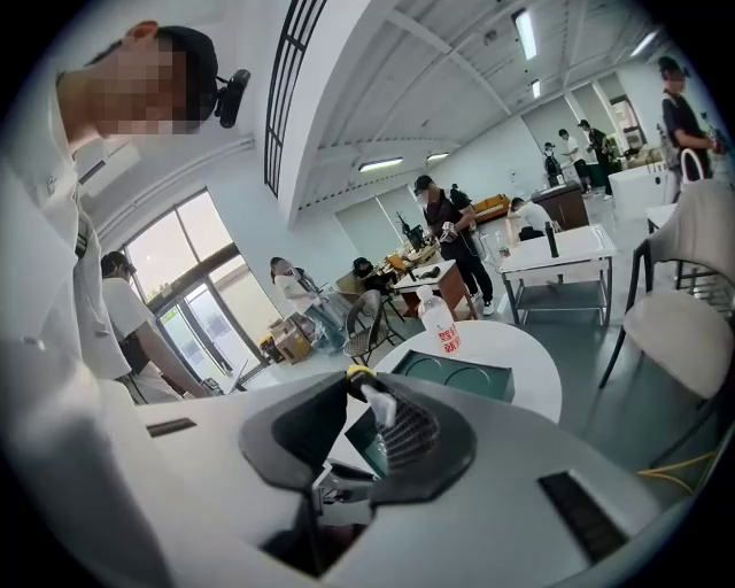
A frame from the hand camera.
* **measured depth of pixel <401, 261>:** 166.8 in.
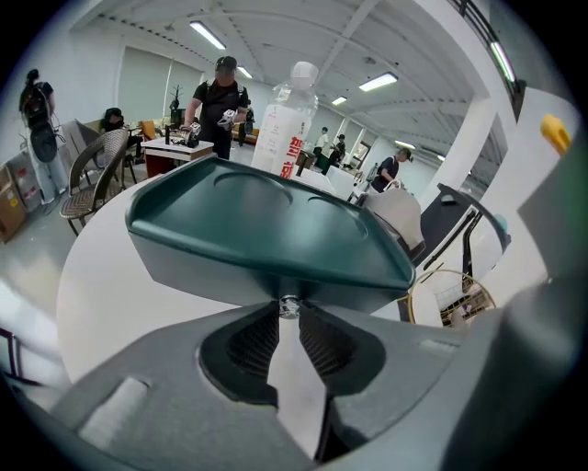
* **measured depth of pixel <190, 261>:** 3.7 in.
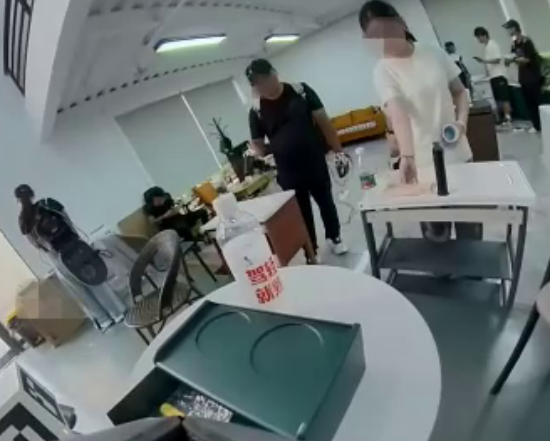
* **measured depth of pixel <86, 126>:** 129.7 in.
